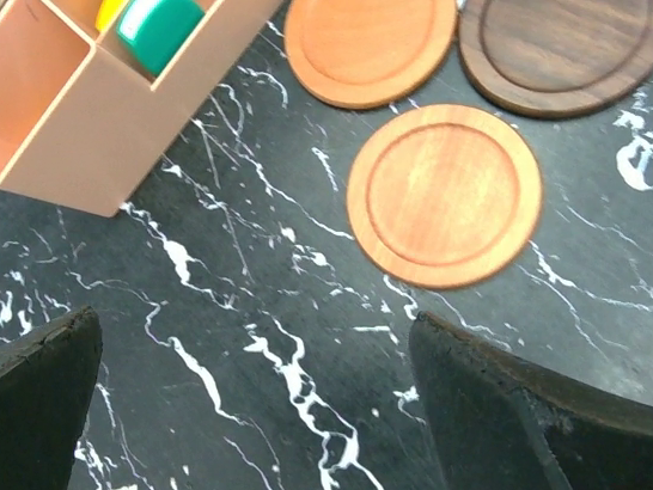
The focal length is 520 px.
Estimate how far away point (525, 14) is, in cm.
24.2
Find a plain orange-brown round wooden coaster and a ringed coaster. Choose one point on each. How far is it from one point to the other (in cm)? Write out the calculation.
Plain orange-brown round wooden coaster: at (445, 181), depth: about 24.8 cm
Ringed coaster: at (568, 29), depth: about 23.4 cm
Difference across the image: about 8.6 cm
Depth difference = 24.8 - 23.4 = 1.4 cm
Total distance = sqrt(difference across the image^2 + depth difference^2) = sqrt(8.6^2 + 1.4^2) = 8.7 cm
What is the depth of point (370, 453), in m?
0.253
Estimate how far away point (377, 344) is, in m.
0.257
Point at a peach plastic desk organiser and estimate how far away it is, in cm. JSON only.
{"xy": [61, 121], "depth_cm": 24.2}
